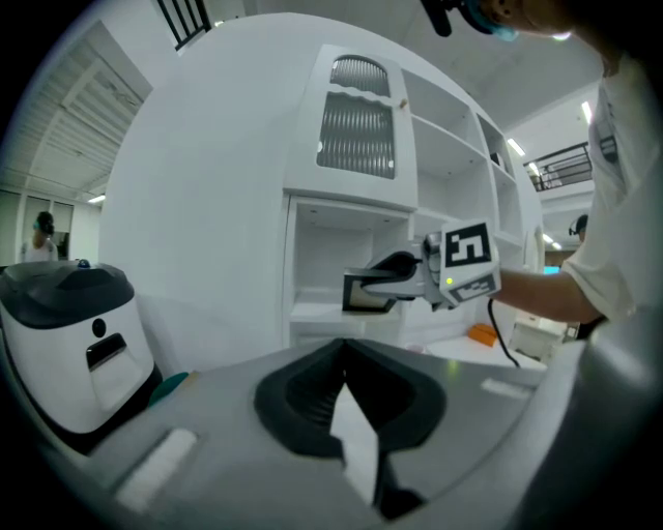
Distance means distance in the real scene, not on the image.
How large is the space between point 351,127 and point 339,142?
0.197 feet

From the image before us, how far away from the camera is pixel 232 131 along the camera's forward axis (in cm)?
48.1

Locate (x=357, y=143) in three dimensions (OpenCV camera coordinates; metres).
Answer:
(0.049, -0.278, 0.309)

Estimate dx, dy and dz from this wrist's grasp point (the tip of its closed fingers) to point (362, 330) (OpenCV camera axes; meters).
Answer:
(0.092, 0.213, 0.469)

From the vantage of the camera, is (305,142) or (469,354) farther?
(469,354)

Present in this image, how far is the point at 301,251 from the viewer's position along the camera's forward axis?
537 mm

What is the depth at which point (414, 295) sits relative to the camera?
0.203 meters

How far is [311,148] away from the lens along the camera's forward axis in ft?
0.946

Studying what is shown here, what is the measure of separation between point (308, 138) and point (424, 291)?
372mm

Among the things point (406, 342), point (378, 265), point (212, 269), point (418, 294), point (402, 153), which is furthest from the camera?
point (406, 342)

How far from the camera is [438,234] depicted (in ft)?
0.618

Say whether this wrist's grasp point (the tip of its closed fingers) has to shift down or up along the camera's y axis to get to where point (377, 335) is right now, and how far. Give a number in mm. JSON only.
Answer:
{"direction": "down", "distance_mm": 180}

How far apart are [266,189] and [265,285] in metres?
0.356

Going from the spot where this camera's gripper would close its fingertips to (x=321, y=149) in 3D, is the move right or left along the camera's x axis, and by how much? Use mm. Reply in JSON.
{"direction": "left", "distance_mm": 40}

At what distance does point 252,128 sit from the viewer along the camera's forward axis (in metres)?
0.489

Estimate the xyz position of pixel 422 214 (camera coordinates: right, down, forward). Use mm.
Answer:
(217, -123, 359)

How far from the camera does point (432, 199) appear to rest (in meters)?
0.649

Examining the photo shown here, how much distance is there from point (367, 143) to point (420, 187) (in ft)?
1.502

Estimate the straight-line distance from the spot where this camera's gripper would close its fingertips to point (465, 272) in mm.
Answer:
139

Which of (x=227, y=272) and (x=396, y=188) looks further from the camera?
(x=227, y=272)

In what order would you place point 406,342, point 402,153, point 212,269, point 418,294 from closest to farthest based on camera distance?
point 418,294 < point 402,153 < point 212,269 < point 406,342

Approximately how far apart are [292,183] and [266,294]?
411 mm

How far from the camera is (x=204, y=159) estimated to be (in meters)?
0.471

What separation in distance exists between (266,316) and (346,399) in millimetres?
392

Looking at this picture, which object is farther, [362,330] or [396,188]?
[362,330]

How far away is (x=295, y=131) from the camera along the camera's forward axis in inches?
10.94

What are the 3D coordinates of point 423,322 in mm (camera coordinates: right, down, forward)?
(409, 282, 658)
